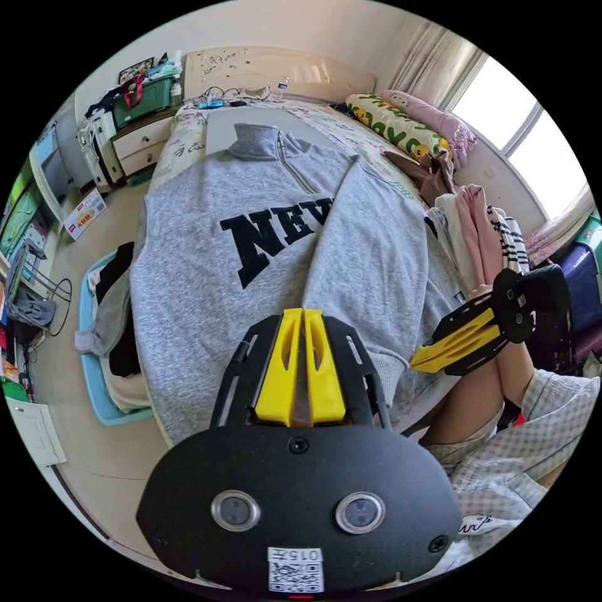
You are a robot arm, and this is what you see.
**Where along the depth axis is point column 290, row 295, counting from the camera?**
22.0 cm.

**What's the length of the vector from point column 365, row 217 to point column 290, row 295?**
22.0 cm.

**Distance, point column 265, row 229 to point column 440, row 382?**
36.9 cm.

